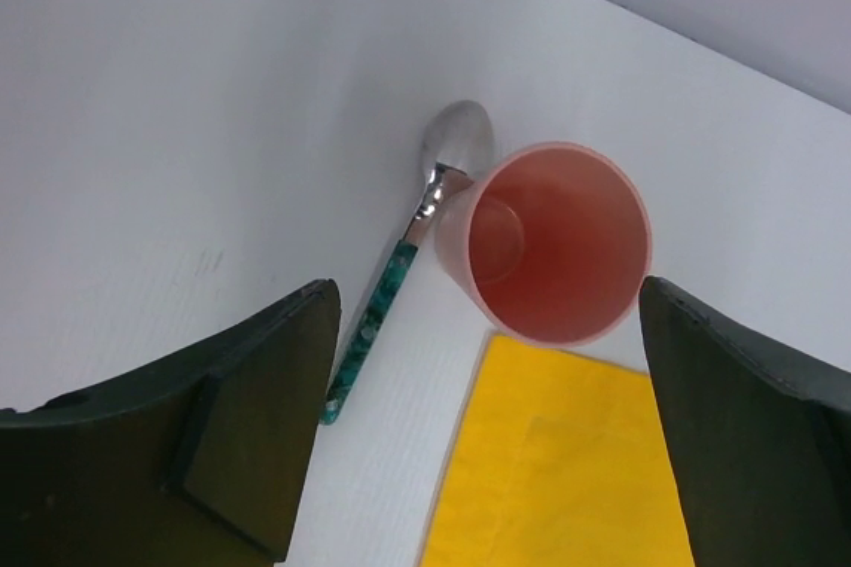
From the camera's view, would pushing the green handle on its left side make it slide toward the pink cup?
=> yes
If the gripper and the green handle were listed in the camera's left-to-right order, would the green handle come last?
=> no
